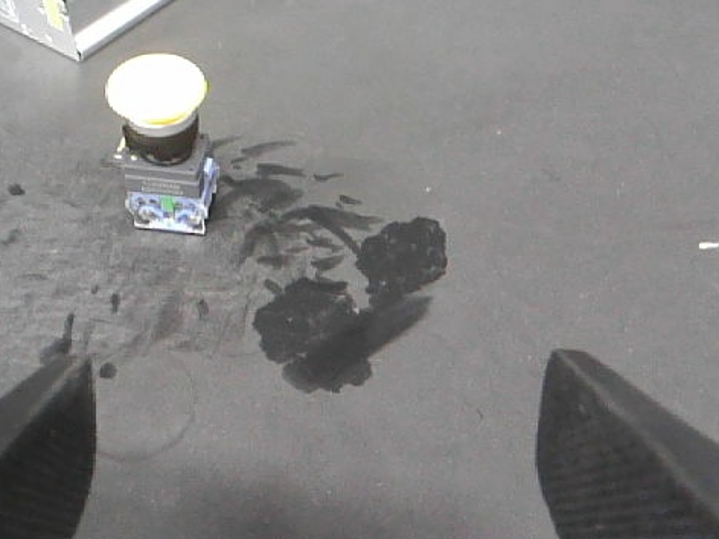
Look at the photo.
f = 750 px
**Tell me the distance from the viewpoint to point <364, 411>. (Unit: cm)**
29.4cm

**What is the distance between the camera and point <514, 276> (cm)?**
34.0cm

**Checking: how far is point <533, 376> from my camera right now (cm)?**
11.6cm

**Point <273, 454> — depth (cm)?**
28.0cm

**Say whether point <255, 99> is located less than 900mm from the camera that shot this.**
yes

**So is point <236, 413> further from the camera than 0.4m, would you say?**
no

